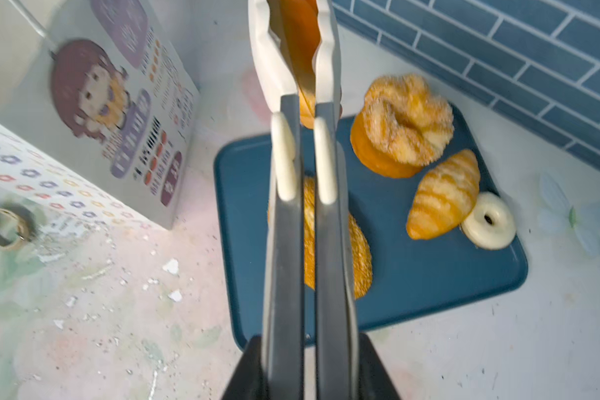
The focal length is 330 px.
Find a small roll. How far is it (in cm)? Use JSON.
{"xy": [489, 226], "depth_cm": 42.6}
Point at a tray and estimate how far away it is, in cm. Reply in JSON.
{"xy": [429, 275], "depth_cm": 43.3}
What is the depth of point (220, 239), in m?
0.44
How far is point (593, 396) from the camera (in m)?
0.39
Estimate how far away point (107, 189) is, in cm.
32.1
